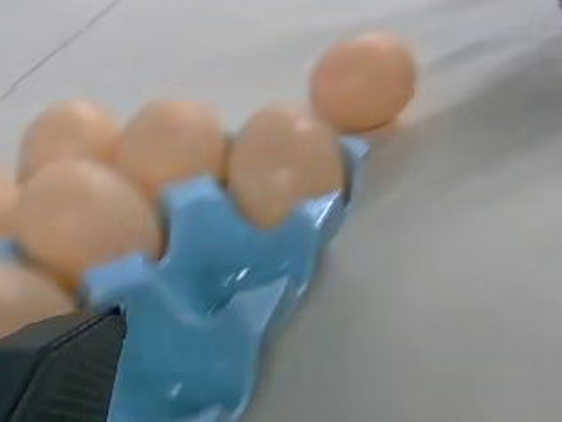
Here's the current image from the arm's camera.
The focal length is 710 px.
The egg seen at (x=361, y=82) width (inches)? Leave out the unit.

1.9

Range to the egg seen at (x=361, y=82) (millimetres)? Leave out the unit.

298

